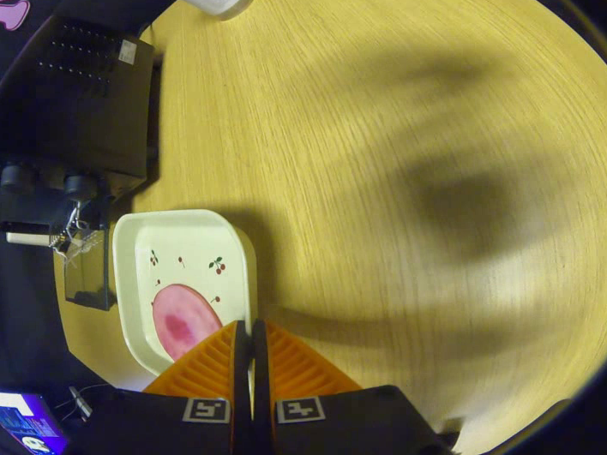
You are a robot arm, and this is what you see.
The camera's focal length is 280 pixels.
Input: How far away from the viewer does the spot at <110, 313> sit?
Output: about 32.4cm
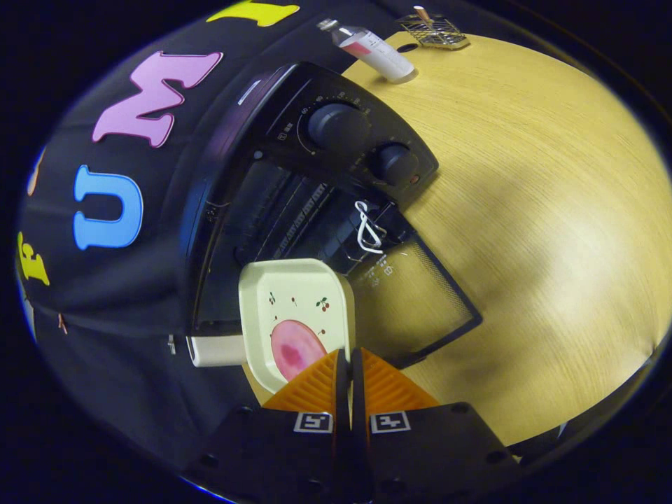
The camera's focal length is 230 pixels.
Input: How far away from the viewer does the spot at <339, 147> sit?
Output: about 12.6cm
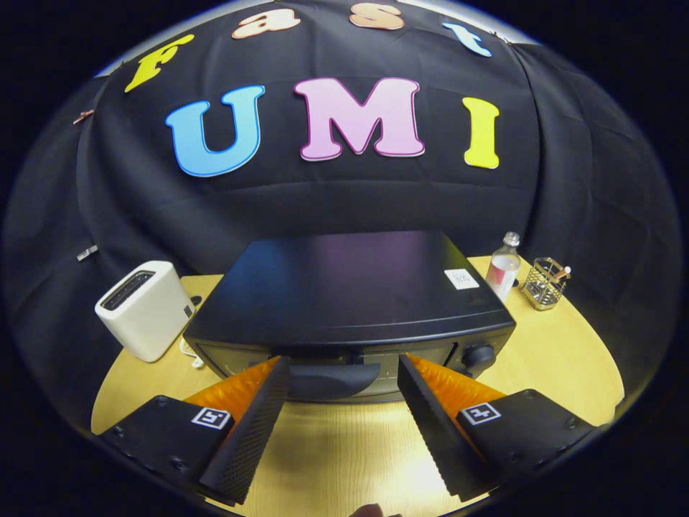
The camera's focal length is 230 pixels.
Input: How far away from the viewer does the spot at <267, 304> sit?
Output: about 22.1cm
